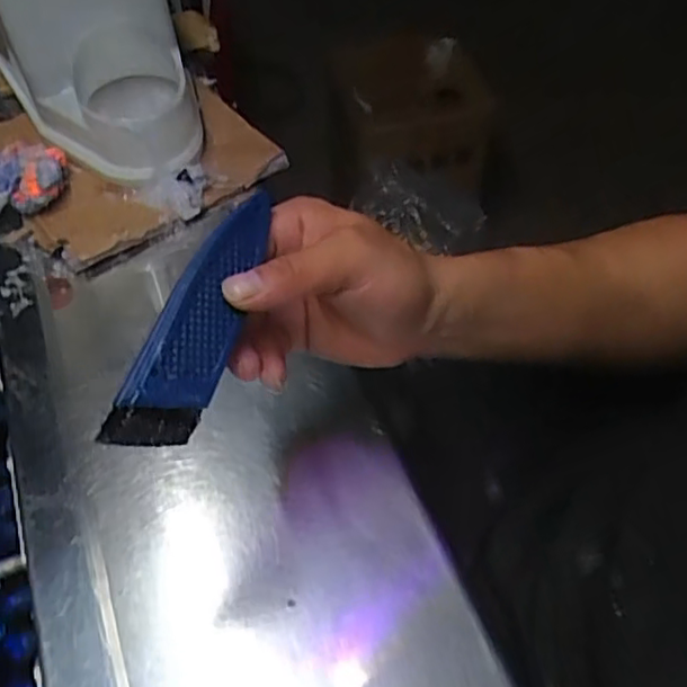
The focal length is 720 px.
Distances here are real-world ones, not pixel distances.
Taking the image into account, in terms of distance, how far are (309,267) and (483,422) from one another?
0.771 feet

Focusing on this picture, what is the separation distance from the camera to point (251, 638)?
0.384 m

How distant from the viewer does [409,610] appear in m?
0.391

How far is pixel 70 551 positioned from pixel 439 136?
3.568ft

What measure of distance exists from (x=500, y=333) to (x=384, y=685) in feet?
0.620

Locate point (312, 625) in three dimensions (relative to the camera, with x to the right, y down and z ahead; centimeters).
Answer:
(-1.7, 14.9, 38.7)

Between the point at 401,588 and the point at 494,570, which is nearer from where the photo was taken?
the point at 401,588

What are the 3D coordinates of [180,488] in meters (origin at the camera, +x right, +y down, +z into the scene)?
(-0.098, 0.087, 0.433)

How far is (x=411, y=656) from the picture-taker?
37.9 cm

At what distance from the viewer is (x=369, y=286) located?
332 millimetres

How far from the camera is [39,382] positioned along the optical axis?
1.592 feet

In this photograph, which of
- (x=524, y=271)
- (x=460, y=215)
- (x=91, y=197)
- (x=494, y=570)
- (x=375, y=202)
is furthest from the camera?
(x=460, y=215)

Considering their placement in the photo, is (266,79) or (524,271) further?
(266,79)

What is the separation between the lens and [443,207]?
141.9 cm

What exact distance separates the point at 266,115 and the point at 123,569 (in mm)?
1379

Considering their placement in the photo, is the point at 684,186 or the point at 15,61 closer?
the point at 15,61

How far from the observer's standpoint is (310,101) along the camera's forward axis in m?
1.653

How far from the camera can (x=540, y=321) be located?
395 millimetres

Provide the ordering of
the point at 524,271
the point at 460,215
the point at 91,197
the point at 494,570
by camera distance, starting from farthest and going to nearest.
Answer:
the point at 460,215 > the point at 91,197 > the point at 494,570 > the point at 524,271

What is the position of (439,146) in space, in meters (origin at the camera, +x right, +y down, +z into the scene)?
(0.175, -0.358, 1.319)

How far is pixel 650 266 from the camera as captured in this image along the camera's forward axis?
413mm

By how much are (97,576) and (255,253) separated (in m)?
0.207

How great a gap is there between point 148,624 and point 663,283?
340 millimetres
